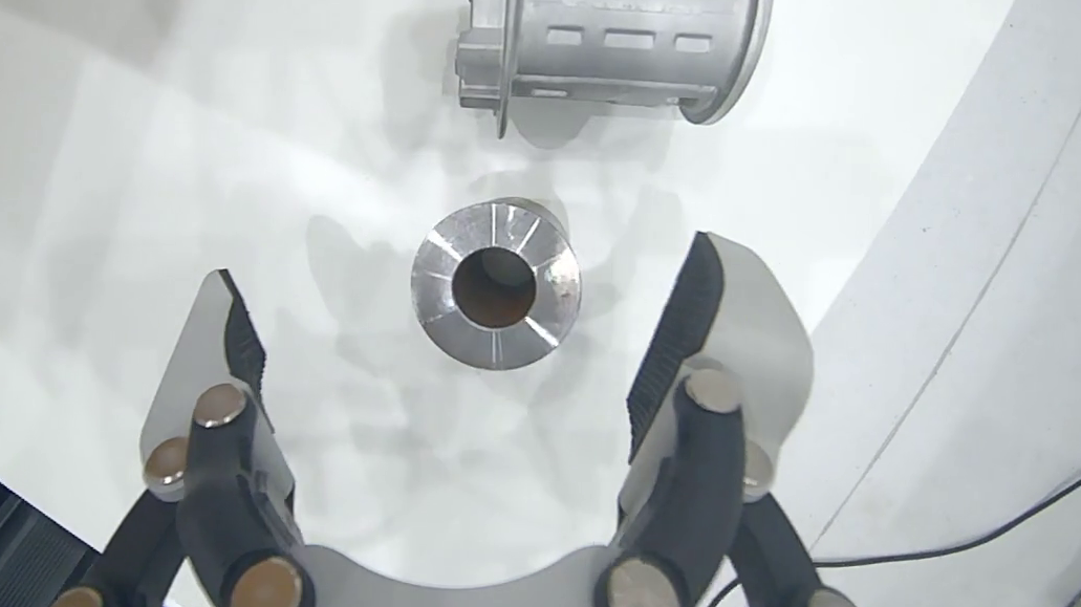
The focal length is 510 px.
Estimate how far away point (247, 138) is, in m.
0.171
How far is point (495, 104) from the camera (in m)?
0.121
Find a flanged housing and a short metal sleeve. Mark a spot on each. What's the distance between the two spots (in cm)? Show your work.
Flanged housing: pixel (620, 23), depth ≈ 10.3 cm
Short metal sleeve: pixel (497, 298), depth ≈ 12.1 cm
Difference across the image ≈ 6.4 cm
Depth difference = 12.1 - 10.3 = 1.8 cm
Straight-line distance = sqrt(difference across the image^2 + depth difference^2) = sqrt(6.4^2 + 1.8^2) = 6.6 cm
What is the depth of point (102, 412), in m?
0.199
